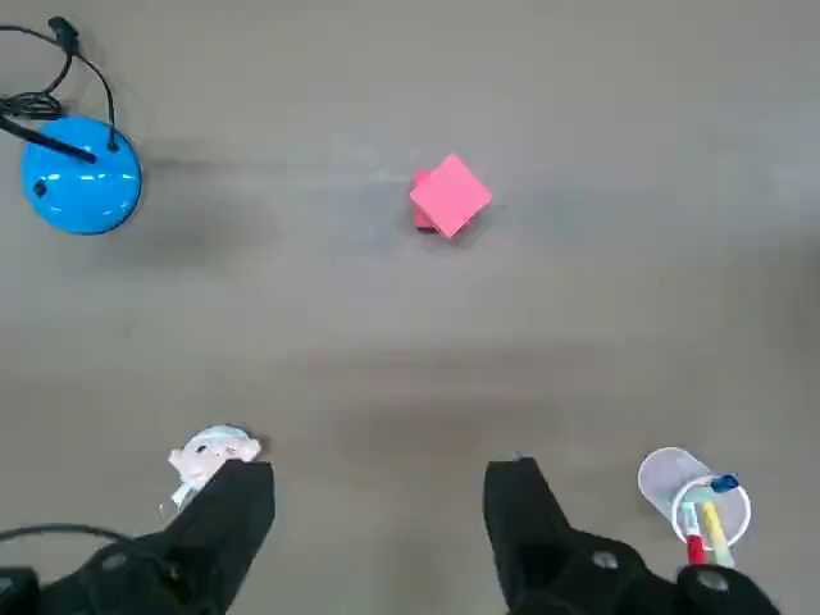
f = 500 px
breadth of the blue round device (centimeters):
13.7
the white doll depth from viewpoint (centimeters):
58.3
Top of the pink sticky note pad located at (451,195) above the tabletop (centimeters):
12.2
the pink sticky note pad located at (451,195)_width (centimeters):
6.0
